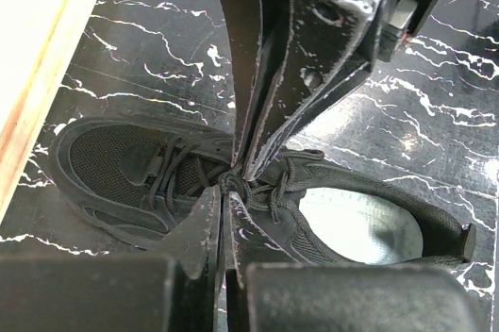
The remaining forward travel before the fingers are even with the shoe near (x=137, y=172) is 6 cm.
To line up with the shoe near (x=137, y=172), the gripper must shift left.
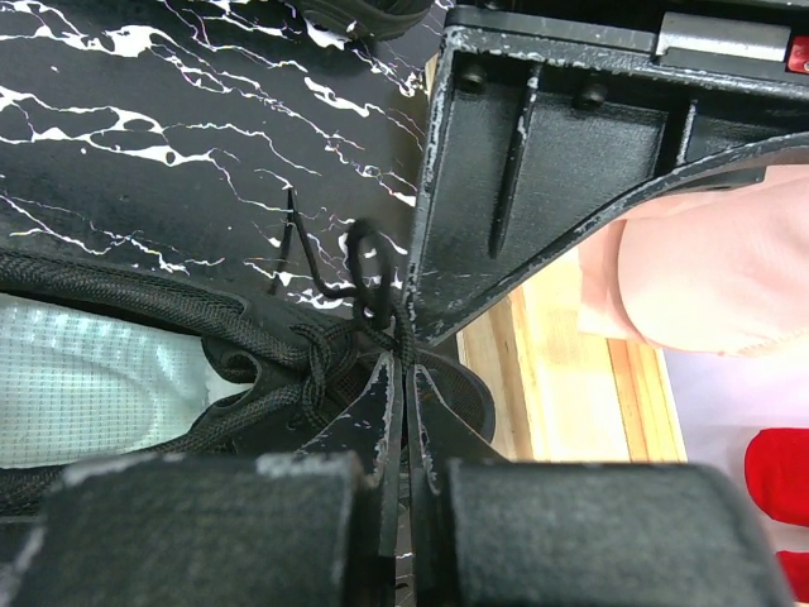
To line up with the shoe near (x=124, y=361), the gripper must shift left.
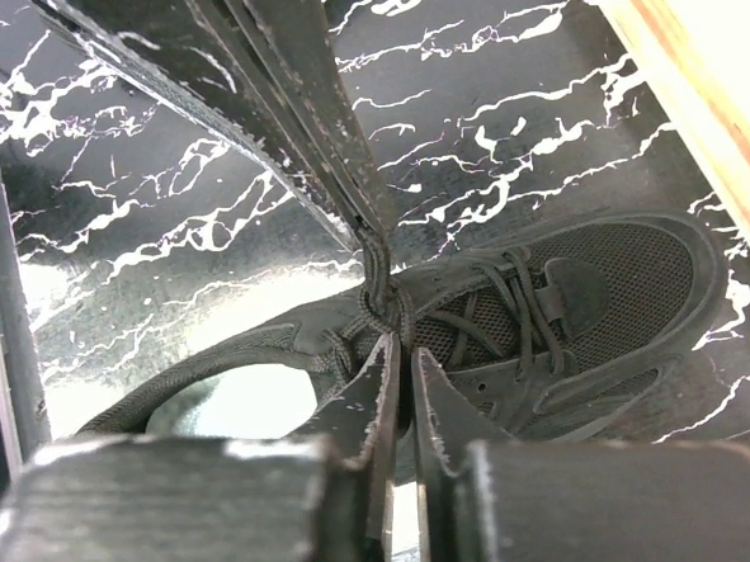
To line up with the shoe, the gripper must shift right.
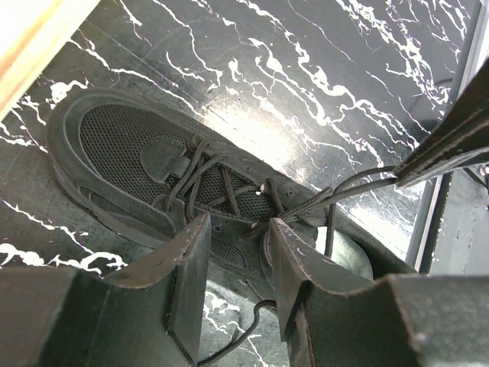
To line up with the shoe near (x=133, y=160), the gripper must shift left.
